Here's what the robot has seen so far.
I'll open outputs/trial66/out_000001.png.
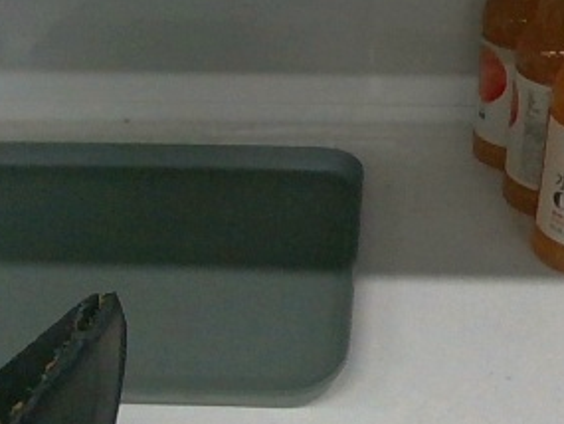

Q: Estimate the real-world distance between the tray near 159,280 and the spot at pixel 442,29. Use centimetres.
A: 29.9 cm
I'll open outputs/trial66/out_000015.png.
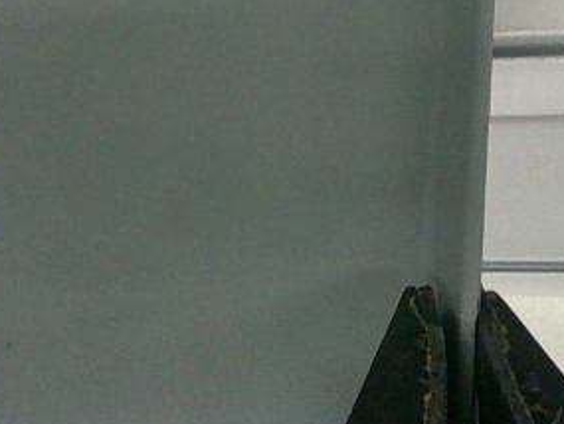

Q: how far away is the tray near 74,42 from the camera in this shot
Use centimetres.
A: 13.5 cm
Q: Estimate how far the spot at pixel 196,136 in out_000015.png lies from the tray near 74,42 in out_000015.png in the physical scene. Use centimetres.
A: 2.9 cm
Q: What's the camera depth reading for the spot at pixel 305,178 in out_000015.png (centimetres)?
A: 11.6 cm
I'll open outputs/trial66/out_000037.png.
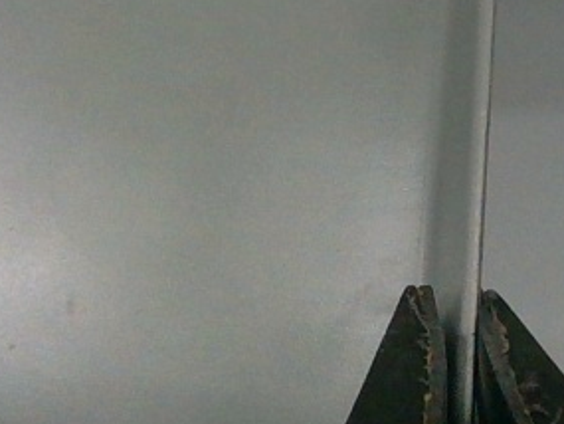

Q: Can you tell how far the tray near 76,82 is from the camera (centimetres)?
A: 13.7 cm
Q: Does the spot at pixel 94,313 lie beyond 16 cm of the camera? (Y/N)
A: N
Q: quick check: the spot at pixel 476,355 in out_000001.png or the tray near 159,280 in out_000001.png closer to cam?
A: the spot at pixel 476,355 in out_000001.png
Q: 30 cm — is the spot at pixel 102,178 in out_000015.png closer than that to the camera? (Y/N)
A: Y
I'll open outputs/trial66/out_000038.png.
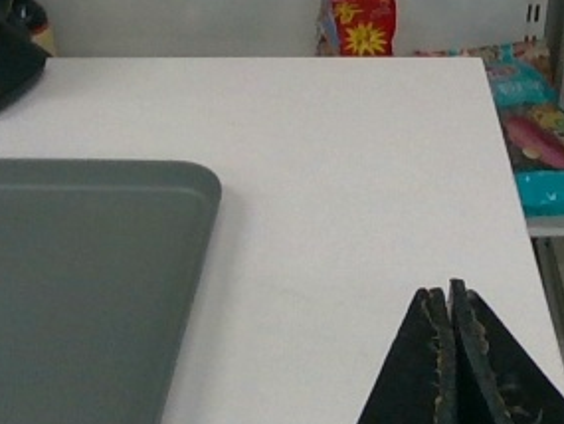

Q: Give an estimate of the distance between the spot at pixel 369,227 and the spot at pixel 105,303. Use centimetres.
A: 15.3 cm
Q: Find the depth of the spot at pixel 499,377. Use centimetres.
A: 8.1 cm
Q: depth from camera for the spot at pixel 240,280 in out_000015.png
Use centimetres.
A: 11.6 cm
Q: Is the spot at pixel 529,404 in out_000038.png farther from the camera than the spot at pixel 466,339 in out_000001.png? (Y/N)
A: N
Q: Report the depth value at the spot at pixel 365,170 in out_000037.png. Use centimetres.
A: 11.7 cm
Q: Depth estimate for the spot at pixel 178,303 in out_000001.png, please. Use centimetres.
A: 49.4 cm
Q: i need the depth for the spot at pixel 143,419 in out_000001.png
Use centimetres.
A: 42.6 cm
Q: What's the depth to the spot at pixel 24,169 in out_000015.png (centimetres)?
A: 13.2 cm
